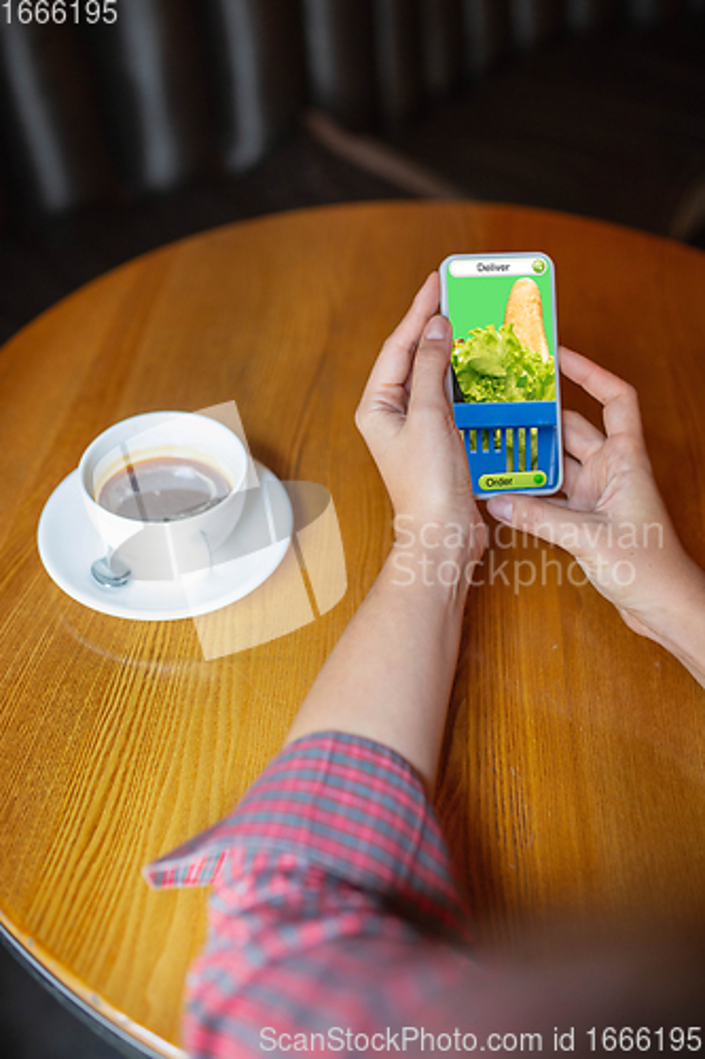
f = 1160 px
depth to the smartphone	29.0 inches
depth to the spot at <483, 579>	27.6 inches
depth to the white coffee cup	25.4 inches
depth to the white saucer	26.2 inches
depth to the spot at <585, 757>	24.2 inches
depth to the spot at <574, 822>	23.3 inches
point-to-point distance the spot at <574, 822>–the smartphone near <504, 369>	11.4 inches
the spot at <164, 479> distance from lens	27.6 inches
